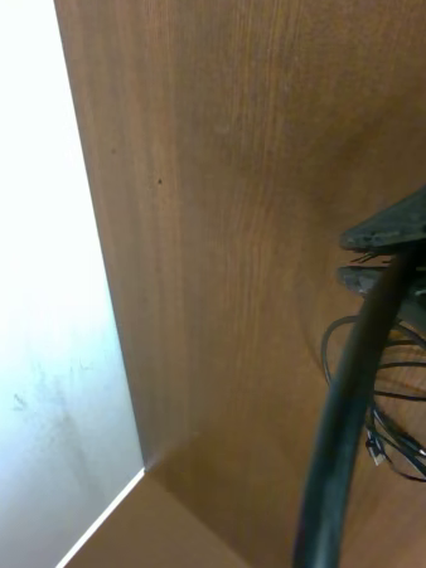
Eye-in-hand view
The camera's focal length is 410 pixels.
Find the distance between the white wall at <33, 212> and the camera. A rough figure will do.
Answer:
Around 17 inches
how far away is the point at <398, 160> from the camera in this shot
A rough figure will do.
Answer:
Around 10 inches
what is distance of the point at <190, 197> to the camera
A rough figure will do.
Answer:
Around 15 inches
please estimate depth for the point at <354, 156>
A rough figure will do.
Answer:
Around 10 inches
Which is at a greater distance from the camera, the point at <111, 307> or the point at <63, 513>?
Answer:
The point at <63, 513>
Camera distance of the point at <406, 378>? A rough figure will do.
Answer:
Around 13 inches
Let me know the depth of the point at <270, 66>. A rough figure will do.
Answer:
Around 10 inches
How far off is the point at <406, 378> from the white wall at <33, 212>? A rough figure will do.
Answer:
Around 16 inches
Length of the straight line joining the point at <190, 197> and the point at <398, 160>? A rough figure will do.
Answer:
Around 8 inches
